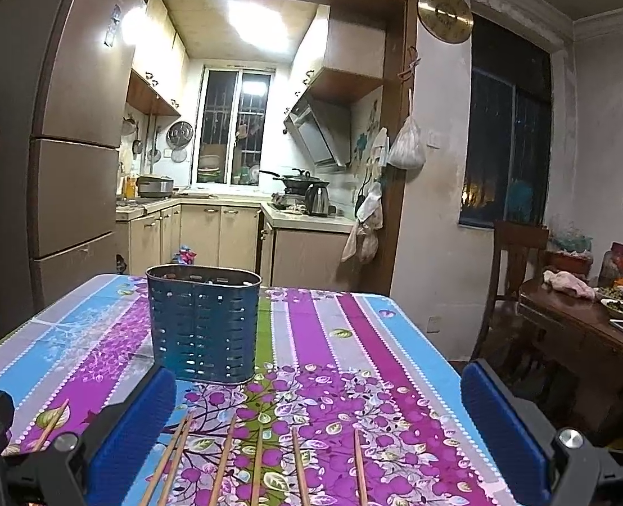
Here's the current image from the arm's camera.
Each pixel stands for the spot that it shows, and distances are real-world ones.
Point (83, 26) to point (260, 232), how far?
about 7.7 feet
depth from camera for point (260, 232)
about 9.8 feet
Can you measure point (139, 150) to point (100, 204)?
about 7.5 feet
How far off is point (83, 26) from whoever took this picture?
about 2.4 feet
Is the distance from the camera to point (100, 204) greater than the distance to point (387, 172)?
nope
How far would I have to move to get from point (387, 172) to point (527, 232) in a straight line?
about 3.1 feet
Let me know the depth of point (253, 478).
about 0.9 feet
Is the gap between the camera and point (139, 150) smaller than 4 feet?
nope
